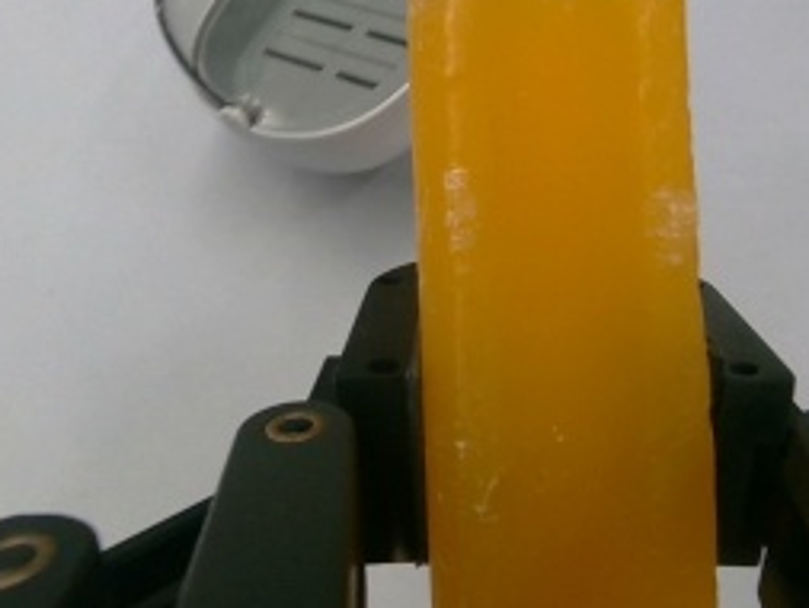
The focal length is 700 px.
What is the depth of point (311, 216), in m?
0.237
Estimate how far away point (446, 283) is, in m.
0.079
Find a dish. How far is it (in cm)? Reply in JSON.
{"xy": [292, 52], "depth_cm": 20.2}
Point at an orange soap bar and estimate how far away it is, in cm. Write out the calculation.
Position in the image: (557, 324)
Edge pixels: (419, 349), (703, 337)
Size in pixels = sqrt((703 - 419)^2 + (349 - 337)^2) = 284 px
True size: about 3.3 cm
Distance = focal length * true size / size in pixels = 700 * 3.3 / 284 = 8.1 cm
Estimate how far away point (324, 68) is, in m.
0.198
